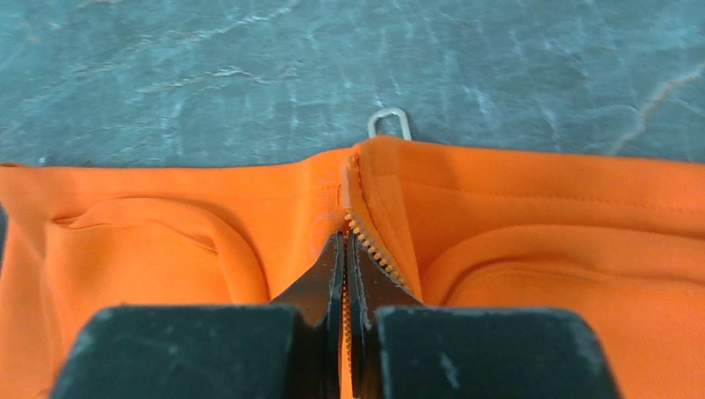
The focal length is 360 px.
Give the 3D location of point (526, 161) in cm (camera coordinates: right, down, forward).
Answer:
(6.7, -1.5, 13.5)

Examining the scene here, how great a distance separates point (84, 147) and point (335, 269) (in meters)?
0.22

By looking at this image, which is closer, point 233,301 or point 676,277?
point 676,277

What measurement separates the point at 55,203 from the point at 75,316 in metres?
0.07

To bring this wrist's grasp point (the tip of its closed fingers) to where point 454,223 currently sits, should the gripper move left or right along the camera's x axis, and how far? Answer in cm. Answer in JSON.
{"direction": "right", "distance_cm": 4.3}

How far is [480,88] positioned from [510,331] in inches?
5.14

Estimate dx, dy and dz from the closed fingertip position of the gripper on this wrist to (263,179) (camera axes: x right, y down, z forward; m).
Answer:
(-0.042, -0.028, 0.030)

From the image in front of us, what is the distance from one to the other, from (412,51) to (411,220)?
7.3 centimetres

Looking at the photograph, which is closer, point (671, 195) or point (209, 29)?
point (671, 195)

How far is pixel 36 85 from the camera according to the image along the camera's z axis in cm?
25.2

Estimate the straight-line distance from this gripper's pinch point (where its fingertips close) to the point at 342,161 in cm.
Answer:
3.5

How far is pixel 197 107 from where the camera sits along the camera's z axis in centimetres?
19.8

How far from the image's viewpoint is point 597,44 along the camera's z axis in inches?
5.10

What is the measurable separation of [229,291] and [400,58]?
5.24 inches

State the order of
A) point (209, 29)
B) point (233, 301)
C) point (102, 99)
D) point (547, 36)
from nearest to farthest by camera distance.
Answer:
point (547, 36), point (233, 301), point (209, 29), point (102, 99)

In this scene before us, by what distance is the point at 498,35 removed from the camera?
142 mm

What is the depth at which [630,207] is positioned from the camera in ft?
0.40

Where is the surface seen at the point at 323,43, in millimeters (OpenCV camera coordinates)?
(-13, -75, 170)

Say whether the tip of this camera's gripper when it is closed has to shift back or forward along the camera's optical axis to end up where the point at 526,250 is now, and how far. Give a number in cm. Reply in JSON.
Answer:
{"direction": "back", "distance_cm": 1.8}

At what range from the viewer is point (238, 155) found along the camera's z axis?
0.19 meters

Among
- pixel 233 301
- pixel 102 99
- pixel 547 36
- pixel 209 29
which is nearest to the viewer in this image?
pixel 547 36

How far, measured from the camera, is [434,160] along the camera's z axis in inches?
5.74

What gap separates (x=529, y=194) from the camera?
5.31 inches

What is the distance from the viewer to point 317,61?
17.1 centimetres

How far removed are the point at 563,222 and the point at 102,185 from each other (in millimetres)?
237

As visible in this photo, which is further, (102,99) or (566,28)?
(102,99)

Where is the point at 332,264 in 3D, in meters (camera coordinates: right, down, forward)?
(-0.005, 0.019, 0.106)
